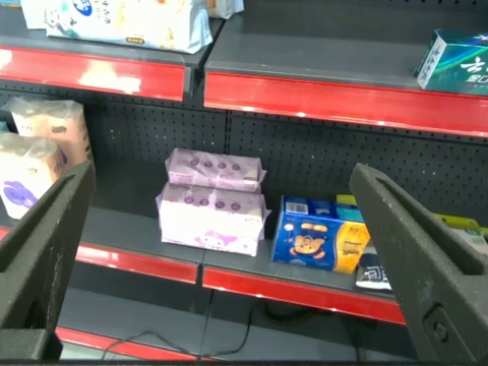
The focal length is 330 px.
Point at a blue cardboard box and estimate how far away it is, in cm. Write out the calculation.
Pixel: (316, 234)
Endpoints: (277, 226), (367, 243)
Size in pixels = √((367 - 277)² + (243 - 226)²) = 92 px
Physical size ≈ 16.3 cm
Depth = focal length × physical size / size in pixels = 330 × 16.3 / 92 = 58.5 cm
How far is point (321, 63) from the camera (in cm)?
40.1
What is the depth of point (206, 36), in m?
0.433
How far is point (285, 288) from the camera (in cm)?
63.8
